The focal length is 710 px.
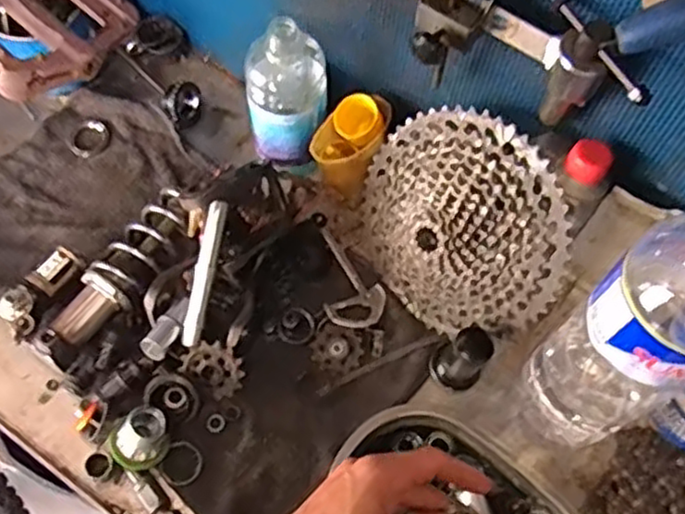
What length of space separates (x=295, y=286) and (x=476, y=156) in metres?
0.20

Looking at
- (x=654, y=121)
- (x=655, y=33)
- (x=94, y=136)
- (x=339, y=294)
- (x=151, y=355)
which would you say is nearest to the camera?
(x=655, y=33)

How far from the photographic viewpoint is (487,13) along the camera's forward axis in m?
0.49

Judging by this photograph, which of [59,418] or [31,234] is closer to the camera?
[59,418]

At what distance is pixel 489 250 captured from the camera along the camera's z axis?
572 mm

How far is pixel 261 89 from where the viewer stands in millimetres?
635

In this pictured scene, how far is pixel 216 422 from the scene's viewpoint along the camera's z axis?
0.60m

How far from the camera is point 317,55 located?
0.65 metres

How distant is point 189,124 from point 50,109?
147mm

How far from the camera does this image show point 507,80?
0.58 metres

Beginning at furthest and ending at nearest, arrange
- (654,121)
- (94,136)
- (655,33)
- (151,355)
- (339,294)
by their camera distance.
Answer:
(94,136)
(339,294)
(151,355)
(654,121)
(655,33)

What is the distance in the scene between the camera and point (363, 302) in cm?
65.6

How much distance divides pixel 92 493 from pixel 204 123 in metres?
0.39

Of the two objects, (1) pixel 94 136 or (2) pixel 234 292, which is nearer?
(2) pixel 234 292

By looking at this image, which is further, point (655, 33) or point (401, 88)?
point (401, 88)

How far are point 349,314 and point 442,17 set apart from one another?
0.900 feet

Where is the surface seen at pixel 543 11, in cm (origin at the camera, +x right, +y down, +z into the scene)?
(13.7, -16.8, 49.8)

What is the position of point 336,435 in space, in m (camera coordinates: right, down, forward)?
(-0.005, 0.152, 0.597)

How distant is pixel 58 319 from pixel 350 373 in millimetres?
260

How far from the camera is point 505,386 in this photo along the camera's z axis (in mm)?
644

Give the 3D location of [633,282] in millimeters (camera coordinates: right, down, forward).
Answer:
(174, 16, 433)

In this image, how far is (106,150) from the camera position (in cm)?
72.6

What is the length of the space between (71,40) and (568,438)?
49.3cm
